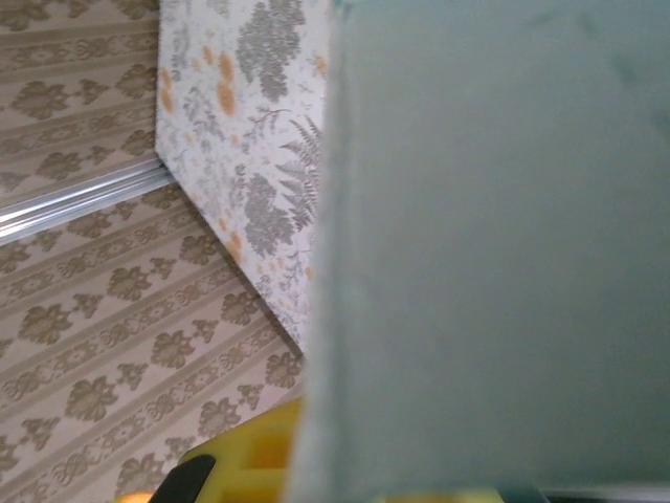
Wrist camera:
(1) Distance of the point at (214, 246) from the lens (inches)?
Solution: Looks like 32.0 in.
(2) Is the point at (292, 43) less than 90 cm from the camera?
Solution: yep
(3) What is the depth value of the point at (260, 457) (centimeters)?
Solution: 7.2 cm from the camera.
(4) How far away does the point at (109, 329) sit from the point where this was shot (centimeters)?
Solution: It's 67.3 cm away.
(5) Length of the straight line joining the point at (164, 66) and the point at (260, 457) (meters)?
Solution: ~0.654 m
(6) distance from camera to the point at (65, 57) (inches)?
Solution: 20.7 in or so.
